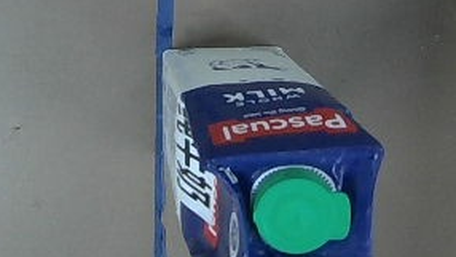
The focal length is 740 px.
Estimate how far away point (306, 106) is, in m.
0.32
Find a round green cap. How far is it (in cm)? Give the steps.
Pixel: (302, 213)
Opposite edges: (252, 209), (349, 209)
Span in the image = 349 − 252 = 97 px
Physical span ≈ 3.6 cm
Distance from the camera = focal length × physical span / span in the image = 740 × 3.6 / 97 = 27.5 cm
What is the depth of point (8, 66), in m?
0.47
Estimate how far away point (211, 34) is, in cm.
46.5
